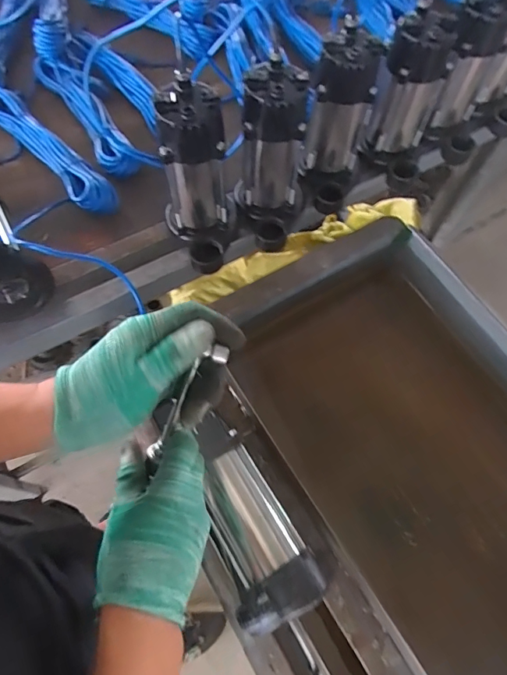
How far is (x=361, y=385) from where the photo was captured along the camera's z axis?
0.819 meters

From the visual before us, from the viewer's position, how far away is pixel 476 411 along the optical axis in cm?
76.8

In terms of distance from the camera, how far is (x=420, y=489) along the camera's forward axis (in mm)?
782

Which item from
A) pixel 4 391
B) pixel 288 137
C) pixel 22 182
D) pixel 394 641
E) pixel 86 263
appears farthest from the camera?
pixel 22 182

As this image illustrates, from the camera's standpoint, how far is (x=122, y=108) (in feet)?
2.953

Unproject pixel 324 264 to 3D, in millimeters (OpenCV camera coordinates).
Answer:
(119, -123, 734)

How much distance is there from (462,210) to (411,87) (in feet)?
2.082

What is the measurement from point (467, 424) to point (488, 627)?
31.5 cm

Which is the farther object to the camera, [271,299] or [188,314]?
[271,299]

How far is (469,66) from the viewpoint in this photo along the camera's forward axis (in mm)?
722

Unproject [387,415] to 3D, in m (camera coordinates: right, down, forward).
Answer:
(0.250, 0.145, 0.810)

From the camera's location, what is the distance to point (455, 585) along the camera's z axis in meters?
0.722

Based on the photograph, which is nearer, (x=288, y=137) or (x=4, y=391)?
(x=4, y=391)

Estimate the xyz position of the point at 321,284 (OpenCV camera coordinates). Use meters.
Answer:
(0.120, -0.094, 0.765)

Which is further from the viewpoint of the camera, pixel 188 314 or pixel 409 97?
pixel 409 97

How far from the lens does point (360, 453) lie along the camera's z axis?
811 millimetres

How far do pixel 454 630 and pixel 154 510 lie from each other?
2.051ft

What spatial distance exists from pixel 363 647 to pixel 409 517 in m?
0.311

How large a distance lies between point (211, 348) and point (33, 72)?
873 mm

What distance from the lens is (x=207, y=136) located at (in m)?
0.555

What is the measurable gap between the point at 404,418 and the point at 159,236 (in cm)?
54.9

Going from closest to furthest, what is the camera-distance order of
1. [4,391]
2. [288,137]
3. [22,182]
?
[4,391] < [288,137] < [22,182]

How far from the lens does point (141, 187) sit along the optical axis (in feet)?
2.558
